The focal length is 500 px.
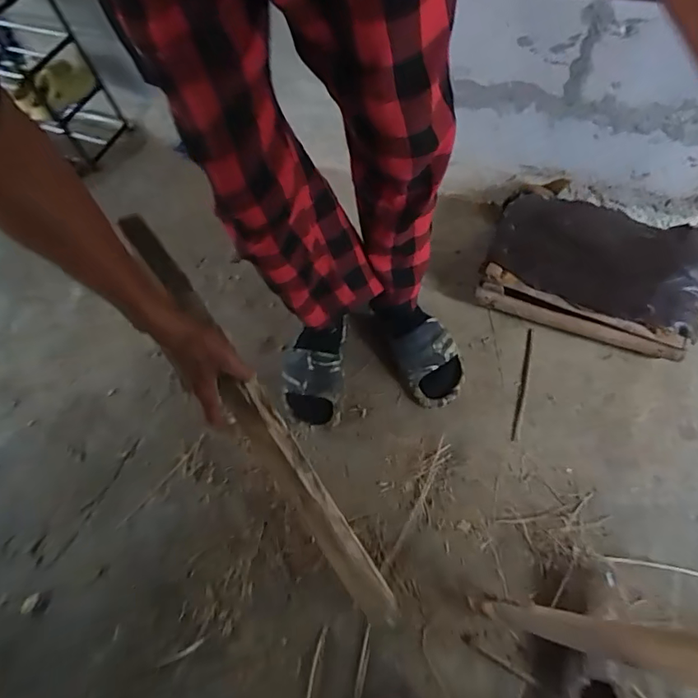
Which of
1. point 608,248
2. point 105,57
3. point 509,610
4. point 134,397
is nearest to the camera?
point 509,610

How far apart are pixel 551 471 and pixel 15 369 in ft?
3.92

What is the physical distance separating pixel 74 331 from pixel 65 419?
0.768 ft

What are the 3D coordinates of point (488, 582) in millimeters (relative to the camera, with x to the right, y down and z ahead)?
(229, 383, 814)

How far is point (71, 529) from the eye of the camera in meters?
0.93

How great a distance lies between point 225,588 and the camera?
83.7 cm

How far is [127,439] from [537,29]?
1.13 m

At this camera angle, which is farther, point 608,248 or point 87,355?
point 87,355

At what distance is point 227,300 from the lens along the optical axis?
45.13 inches

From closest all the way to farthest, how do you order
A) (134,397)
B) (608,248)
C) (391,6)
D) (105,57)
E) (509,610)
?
(391,6) < (509,610) < (608,248) < (134,397) < (105,57)

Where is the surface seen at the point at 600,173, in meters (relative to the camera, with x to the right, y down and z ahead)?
(0.558, -0.390, 1.101)

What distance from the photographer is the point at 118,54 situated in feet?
4.58

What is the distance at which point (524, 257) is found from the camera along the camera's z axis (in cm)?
99.5

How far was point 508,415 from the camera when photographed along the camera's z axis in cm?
94.7

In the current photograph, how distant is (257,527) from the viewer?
0.89 m

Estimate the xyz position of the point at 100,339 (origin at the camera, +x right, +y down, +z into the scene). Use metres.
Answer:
(-0.568, -0.022, 1.136)

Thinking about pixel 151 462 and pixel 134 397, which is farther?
pixel 134 397

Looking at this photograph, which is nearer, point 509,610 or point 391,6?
point 391,6

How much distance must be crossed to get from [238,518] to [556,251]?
0.80 meters

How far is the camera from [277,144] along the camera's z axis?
1.983ft

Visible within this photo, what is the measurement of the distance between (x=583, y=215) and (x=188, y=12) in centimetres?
81.8

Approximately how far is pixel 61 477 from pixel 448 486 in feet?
2.46

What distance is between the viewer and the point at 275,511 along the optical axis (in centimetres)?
90.4
